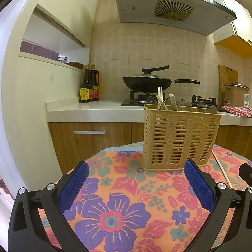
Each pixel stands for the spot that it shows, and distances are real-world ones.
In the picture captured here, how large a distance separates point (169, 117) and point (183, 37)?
1.105 m

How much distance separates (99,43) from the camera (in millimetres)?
881

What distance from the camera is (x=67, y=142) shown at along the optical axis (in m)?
0.508

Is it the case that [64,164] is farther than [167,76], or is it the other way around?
[167,76]

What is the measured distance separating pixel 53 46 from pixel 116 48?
562 millimetres

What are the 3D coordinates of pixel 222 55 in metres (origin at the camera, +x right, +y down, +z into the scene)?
(1.006, -0.781, 0.782)

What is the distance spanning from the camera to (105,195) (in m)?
0.191

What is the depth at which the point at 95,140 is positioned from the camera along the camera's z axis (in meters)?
0.493

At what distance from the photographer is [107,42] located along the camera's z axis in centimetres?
87.4

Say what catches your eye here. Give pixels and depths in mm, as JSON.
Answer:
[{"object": "flowered tabletop", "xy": [117, 217], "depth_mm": 147}]

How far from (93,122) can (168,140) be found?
324 mm

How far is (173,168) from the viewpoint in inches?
10.07

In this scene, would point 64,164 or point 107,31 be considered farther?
point 107,31

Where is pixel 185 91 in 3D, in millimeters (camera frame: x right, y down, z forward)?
(535, -320, 951)

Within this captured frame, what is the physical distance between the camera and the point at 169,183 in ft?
0.708

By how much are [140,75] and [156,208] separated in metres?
0.643

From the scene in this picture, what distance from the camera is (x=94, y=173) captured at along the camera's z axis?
253 millimetres

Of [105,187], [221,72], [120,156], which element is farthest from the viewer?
[221,72]
